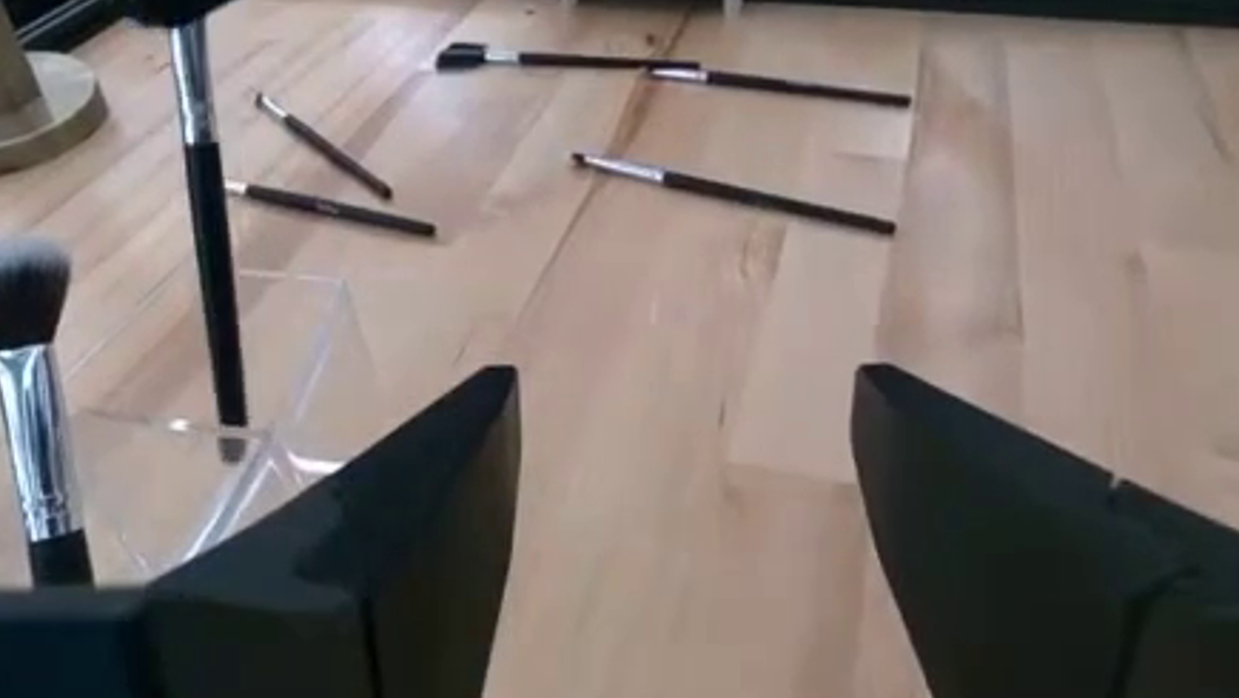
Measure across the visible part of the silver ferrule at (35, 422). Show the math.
Physical size ≈ 4.5 cm
Edge pixels: (22, 350), (56, 535)
Size in the image = √((56 − 22)² + (535 − 350)²) = 188 px
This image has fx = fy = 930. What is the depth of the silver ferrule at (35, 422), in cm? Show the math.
Distance = focal length × physical size / size in the image = 930 × 4.5 / 188 = 22.3 cm
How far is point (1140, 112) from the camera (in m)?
0.44
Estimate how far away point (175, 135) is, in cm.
49.2
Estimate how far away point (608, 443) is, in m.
0.31
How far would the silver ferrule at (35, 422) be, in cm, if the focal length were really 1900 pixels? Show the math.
Distance = focal length × physical size / size in the image = 1900 × 4.5 / 188 = 45.5 cm
